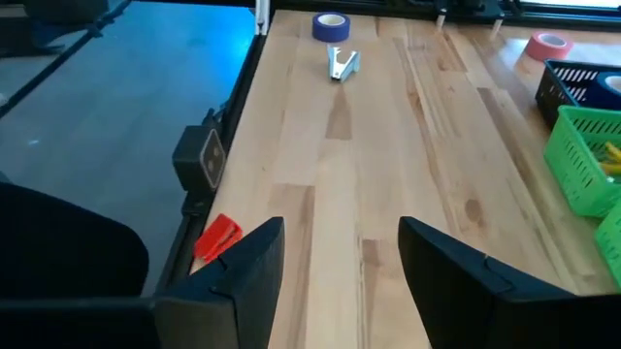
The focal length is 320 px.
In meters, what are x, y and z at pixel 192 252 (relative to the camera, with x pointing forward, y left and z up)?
(0.262, 0.104, -0.065)

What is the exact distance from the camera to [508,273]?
6.6 centimetres

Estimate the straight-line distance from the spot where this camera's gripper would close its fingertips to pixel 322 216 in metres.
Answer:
0.186

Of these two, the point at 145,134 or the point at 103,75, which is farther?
the point at 103,75

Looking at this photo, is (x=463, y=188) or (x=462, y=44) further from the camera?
(x=462, y=44)

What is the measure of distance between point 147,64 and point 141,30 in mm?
537

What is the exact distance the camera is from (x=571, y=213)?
0.307 metres

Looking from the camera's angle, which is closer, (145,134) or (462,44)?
(462,44)

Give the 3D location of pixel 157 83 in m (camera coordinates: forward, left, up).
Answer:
(1.884, 0.961, 0.550)

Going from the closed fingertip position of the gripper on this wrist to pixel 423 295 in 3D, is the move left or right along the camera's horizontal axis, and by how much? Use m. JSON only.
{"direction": "right", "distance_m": 0.019}

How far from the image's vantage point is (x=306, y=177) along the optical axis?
324mm

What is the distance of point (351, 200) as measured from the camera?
1.009ft

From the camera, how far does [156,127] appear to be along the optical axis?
1624mm

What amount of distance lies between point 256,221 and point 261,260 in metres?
0.217

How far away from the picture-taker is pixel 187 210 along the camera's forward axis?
0.942 feet

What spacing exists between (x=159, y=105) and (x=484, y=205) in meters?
1.823

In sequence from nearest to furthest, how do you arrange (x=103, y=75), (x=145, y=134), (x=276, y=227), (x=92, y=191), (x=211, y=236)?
1. (x=276, y=227)
2. (x=211, y=236)
3. (x=92, y=191)
4. (x=145, y=134)
5. (x=103, y=75)

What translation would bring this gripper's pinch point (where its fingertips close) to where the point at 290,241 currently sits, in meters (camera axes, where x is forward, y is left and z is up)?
(0.166, 0.033, -0.040)

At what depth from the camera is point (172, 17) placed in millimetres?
2495

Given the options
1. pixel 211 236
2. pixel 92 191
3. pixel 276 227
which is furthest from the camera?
pixel 92 191

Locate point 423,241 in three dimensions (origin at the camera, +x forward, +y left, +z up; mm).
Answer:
(86, -29, -18)

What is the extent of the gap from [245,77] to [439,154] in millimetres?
279

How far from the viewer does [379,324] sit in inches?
9.18

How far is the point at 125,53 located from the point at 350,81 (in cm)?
225.1

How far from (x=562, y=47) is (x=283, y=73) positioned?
44.4cm

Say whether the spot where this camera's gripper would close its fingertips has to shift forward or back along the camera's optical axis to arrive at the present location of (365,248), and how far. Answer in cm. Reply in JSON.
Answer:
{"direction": "forward", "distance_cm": 16.4}

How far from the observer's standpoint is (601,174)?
0.875ft
